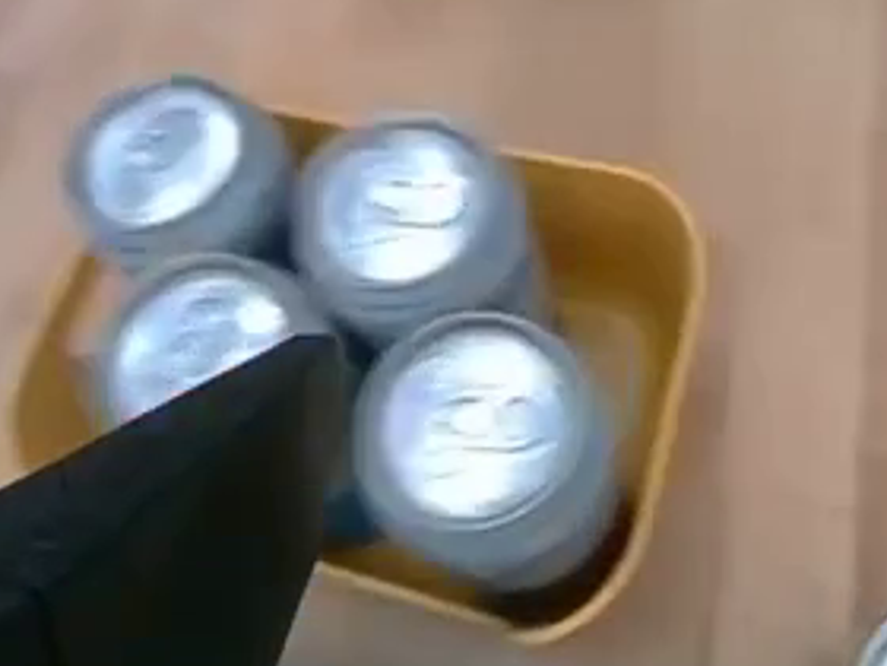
The silver-topped soda can at column 178, row 176 measures 65mm across.
Of the yellow tray at column 622, row 245 and the silver-topped soda can at column 178, row 176, the more remote from the camera is the yellow tray.
The yellow tray at column 622, row 245 lies at a distance from the silver-topped soda can at column 178, row 176 of about 146mm.
